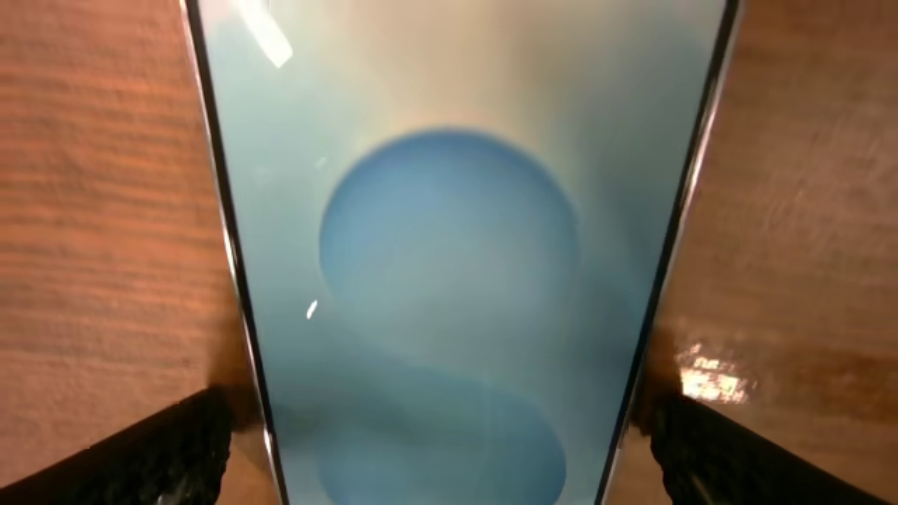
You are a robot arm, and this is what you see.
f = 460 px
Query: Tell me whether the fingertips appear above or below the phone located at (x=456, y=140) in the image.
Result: The fingertips appear below the phone located at (x=456, y=140) in the image.
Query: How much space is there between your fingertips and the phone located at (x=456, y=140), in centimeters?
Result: 6 cm from the fingertips.
